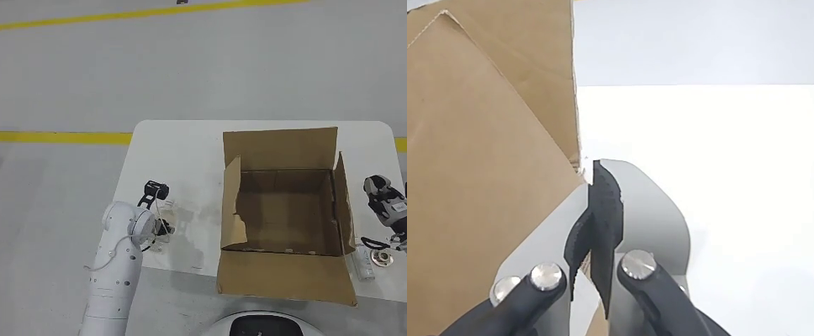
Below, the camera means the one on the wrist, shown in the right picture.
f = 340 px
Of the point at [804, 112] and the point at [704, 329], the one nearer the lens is the point at [704, 329].
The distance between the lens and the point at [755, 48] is 149.4 centimetres.
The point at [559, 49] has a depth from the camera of 21.4 centimetres.
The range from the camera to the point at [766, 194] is 34.6 centimetres.
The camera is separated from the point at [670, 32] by 178.3 centimetres.
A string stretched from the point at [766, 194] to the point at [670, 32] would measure 161.2 centimetres.
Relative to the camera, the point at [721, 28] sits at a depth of 167.0 centimetres.
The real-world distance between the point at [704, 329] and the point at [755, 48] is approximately 163.8 centimetres.
